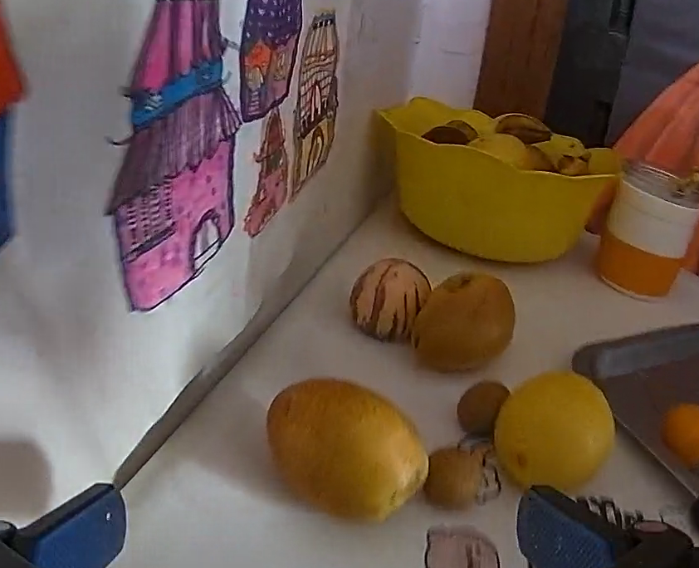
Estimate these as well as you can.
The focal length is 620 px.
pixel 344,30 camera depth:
35.0 centimetres.
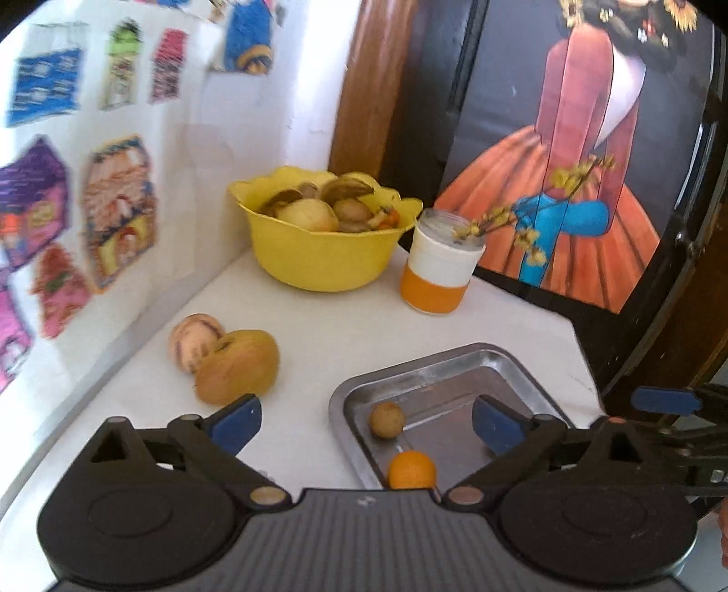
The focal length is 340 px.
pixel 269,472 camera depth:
20.4 centimetres.
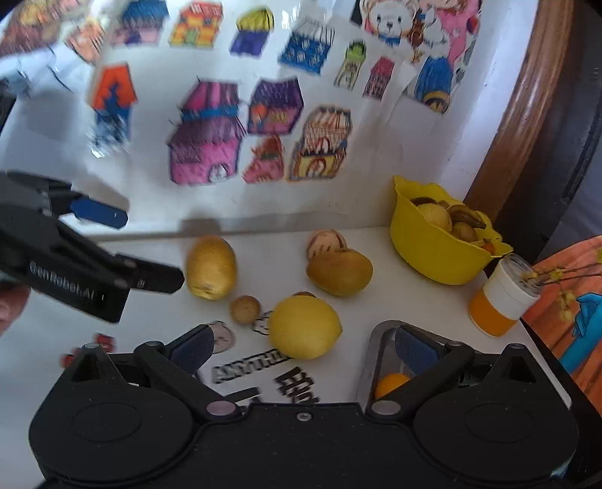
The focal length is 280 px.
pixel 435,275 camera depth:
37.1 centimetres.
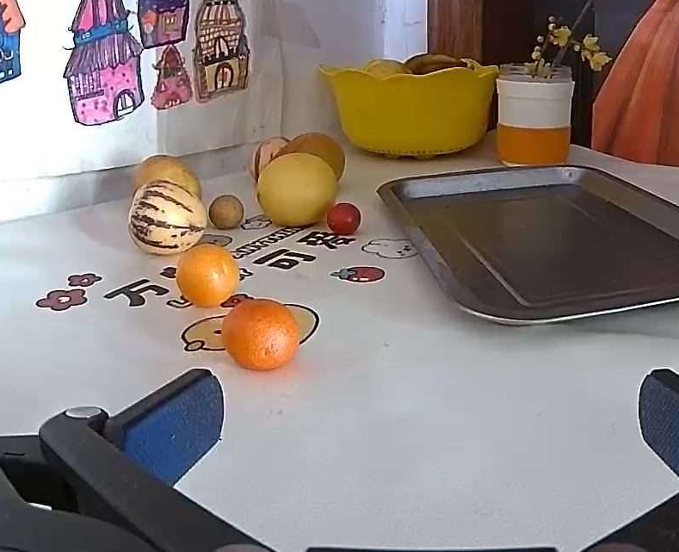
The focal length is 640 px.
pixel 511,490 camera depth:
19.3 centimetres.
